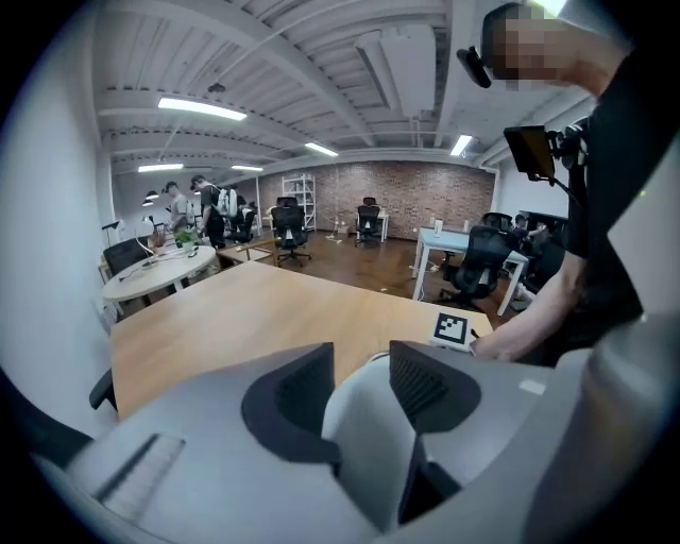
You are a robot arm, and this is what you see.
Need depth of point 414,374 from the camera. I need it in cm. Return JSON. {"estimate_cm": 7.8}
